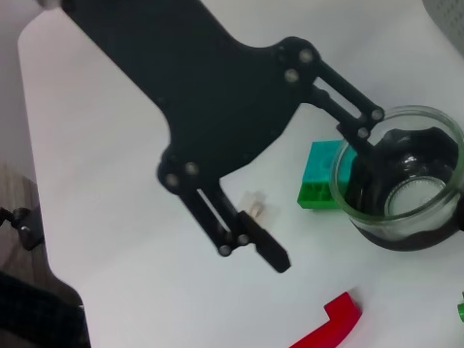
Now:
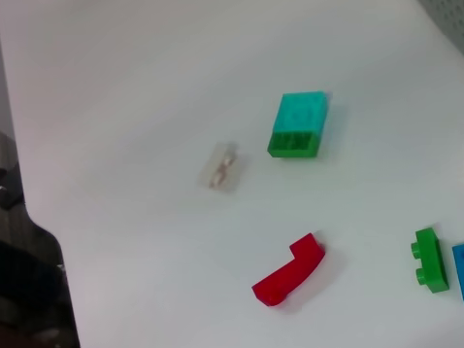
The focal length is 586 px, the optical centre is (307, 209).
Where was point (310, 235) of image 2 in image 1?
[345, 294]
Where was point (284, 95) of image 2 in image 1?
[314, 143]
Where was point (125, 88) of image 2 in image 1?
[150, 137]
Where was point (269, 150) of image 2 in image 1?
[299, 201]
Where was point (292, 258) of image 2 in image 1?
[327, 319]
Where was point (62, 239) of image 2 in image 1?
[85, 295]
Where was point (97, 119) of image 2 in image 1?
[121, 168]
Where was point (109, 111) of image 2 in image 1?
[133, 160]
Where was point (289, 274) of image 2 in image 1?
[325, 337]
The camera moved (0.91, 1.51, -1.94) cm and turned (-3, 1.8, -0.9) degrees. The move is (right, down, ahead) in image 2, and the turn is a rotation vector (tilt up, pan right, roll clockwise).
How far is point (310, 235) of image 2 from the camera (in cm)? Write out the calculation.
Match in image 1: (345, 294)
Lens distortion: small
Without the rotation = (345, 294) rotated by (3, -1.8, 0.9) degrees = (325, 263)
Disparity in y = 263 − 235 = 28 px
Pixels from centre = 263 − 209 = 54 px
Depth = (focal length × move down − pixels from centre × move ahead) ÷ disparity = (586 × 1.51 − 54 × (-1.94)) ÷ 28 = (884.86 − (-104.76)) ÷ 28 = 989.62 ÷ 28 = 35.3 cm
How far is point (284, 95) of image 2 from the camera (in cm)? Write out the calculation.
Match in image 1: (314, 143)
Lens distortion: small
Without the rotation = (314, 143) rotated by (3, -1.8, 0.9) degrees = (297, 112)
Disparity in y = 112 − 95 = 17 px
Pixels from centre = 112 − 209 = -97 px
Depth = (focal length × move down − pixels from centre × move ahead) ÷ disparity = (586 × 1.51 − (-97) × (-1.94)) ÷ 17 = (884.86 − 188.18) ÷ 17 = 696.68 ÷ 17 = 41.0 cm
